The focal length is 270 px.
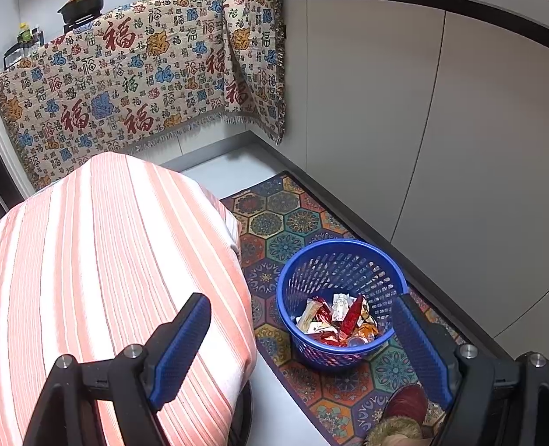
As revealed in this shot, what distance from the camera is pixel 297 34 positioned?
25.89 inches

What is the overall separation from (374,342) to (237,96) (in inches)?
39.69

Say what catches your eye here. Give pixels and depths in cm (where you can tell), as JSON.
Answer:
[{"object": "patterned cloth", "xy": [130, 84], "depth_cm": 80.7}, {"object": "pink striped cloth", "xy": [86, 268], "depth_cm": 28.5}, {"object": "blue mesh wastebasket", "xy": [342, 268]}, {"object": "mat", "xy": [287, 219], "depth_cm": 98.4}]

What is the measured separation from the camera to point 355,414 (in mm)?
516

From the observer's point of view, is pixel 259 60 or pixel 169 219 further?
pixel 259 60

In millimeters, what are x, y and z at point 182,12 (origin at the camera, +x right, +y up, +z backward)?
(-364, 770, -726)

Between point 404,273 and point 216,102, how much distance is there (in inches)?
39.24

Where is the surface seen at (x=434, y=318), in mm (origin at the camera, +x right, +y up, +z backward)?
(470, -289, -661)

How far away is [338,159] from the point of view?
0.786 metres

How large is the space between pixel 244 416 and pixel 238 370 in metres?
0.473

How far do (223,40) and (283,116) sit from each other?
417 mm

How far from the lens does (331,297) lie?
26.92 inches

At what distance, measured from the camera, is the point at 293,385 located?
58.7 centimetres

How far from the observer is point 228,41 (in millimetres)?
861

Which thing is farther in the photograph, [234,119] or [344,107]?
[234,119]

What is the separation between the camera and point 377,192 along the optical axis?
2.294 ft

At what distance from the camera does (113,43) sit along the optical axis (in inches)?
26.26

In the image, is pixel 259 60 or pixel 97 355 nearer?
pixel 97 355
